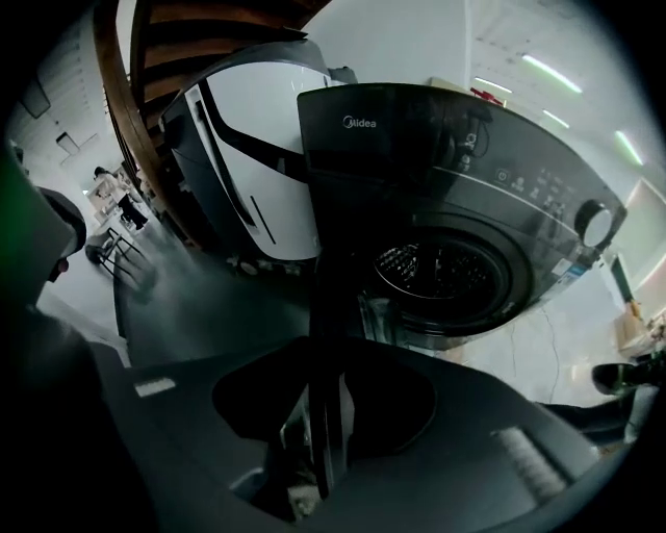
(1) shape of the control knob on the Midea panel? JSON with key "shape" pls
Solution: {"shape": "round"}
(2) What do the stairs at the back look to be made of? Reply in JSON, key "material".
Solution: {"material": "wood"}
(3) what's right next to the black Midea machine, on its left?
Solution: a white unit with black trim
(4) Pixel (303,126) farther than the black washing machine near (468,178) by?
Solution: roughly 5.8 centimeters
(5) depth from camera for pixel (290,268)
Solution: roughly 87.6 centimeters
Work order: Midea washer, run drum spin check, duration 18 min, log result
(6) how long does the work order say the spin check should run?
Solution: 18 min
